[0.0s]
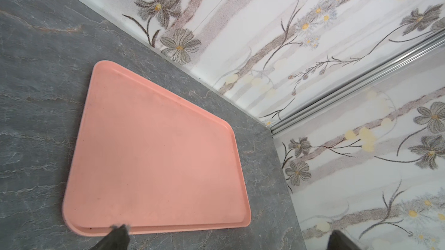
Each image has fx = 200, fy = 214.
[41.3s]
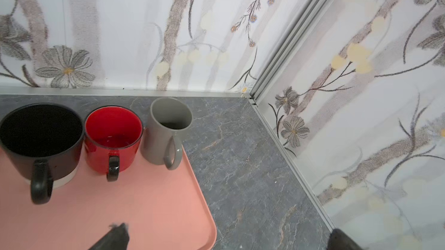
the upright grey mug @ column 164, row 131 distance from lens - 35 centimeters
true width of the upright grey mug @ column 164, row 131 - 7 centimeters
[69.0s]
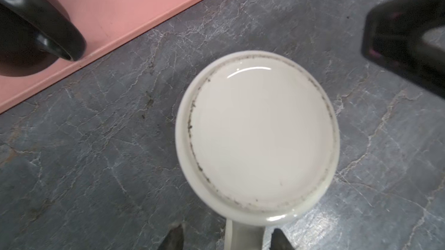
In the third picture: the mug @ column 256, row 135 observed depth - 9 centimeters
